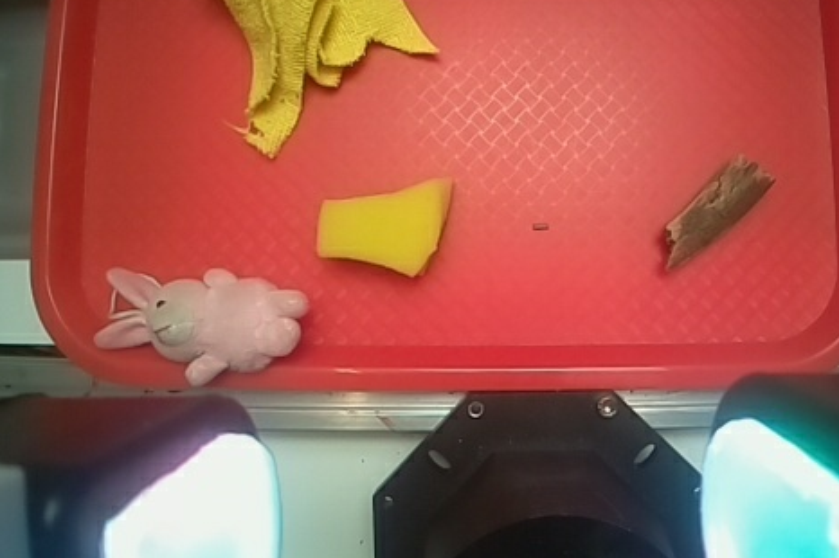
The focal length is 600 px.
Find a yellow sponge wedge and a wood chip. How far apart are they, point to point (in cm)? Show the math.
Yellow sponge wedge: at (387, 227), depth ~ 27.2 cm
Wood chip: at (717, 209), depth ~ 27.3 cm
Offset in the image plane ~ 15.2 cm
Depth offset = 27.3 - 27.2 = 0.1 cm
Straight-line distance = sqrt(offset in the image plane**2 + depth offset**2) = sqrt(15.2**2 + 0.1**2) = 15.2 cm
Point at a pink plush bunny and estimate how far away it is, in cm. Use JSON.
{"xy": [204, 317], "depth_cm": 25.7}
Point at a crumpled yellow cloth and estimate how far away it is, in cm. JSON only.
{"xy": [305, 15], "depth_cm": 27.2}
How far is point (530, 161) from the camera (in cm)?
28.5
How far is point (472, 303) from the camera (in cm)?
27.9
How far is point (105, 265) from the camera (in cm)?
28.2
